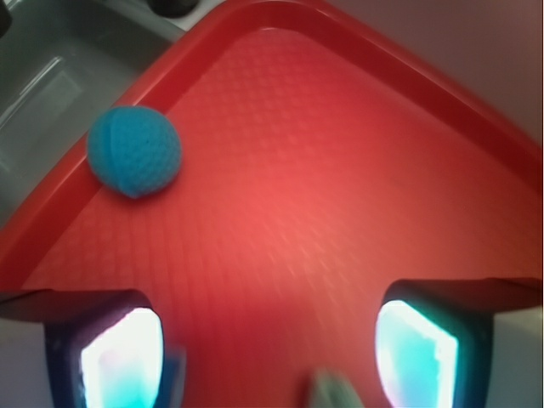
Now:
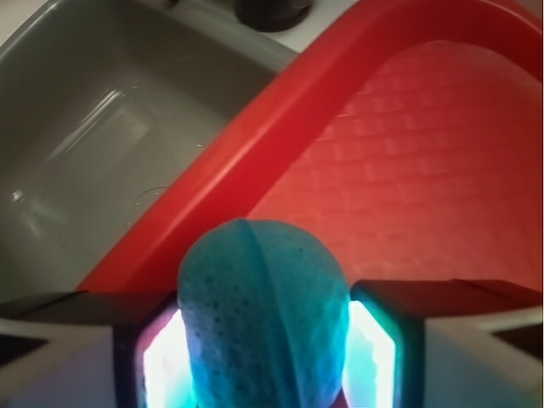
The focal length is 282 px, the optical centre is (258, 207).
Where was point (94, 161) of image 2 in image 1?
[44, 112]
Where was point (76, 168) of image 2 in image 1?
[29, 118]
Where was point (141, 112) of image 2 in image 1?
[79, 73]
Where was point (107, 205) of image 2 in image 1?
[57, 142]
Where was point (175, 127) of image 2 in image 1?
[107, 83]
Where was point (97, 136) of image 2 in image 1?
[44, 93]
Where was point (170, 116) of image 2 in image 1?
[102, 76]
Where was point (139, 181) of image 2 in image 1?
[81, 124]
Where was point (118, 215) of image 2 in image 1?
[67, 149]
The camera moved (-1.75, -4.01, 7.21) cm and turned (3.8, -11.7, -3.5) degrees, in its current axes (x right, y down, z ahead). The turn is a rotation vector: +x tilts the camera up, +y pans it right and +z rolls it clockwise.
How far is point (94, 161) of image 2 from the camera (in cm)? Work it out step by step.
Match in image 1: (44, 112)
Lens distortion: too large to triangulate
Depth by eye ≈ 16.4 cm
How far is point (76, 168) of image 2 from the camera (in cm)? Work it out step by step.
Match in image 1: (29, 118)
Lens distortion: too large to triangulate
Depth by eye ≈ 16.5 cm
